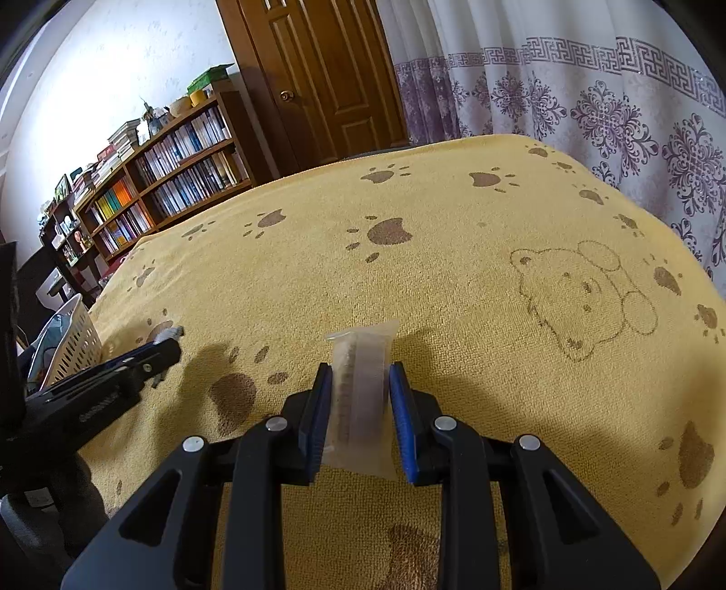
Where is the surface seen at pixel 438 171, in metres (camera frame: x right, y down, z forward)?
(0.093, -0.155, 0.307)

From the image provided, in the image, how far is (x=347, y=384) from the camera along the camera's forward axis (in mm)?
118

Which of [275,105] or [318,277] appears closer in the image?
[318,277]

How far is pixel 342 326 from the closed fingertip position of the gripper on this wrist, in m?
0.05

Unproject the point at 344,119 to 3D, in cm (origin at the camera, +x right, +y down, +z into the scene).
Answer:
(-9.4, -97.9, 129.8)

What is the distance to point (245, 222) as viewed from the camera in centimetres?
34.6

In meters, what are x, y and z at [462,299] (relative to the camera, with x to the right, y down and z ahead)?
(0.062, 0.001, 0.165)

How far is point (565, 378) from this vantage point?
109 millimetres

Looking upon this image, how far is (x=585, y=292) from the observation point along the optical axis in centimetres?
13.8

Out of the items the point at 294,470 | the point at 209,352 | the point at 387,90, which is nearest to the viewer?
the point at 294,470

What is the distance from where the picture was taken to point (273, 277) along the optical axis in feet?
0.77

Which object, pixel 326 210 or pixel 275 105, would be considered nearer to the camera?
pixel 326 210

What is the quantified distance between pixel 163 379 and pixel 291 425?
0.583 feet

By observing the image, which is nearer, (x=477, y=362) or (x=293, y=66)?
(x=477, y=362)

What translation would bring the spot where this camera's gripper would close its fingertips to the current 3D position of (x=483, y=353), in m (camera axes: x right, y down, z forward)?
(0.063, -0.008, 0.006)

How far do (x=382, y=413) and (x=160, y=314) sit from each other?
0.883 ft

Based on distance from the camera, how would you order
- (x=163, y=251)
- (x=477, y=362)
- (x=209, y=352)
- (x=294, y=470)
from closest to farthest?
(x=294, y=470) < (x=477, y=362) < (x=209, y=352) < (x=163, y=251)

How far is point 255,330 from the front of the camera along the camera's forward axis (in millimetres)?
193

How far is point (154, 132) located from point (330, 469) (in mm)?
1847

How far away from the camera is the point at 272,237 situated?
0.29m

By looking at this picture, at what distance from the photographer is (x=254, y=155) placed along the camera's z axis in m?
1.30

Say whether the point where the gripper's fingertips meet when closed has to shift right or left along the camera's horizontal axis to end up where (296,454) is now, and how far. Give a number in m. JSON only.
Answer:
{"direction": "left", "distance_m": 0.019}

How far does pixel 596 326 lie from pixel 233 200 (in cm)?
50.9

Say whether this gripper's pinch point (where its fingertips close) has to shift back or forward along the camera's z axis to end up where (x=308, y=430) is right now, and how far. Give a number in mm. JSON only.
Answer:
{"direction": "back", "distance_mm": 56}

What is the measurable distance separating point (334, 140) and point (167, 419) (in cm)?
156.9

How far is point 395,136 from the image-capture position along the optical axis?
136.2cm

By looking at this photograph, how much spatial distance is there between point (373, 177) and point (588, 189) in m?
0.27
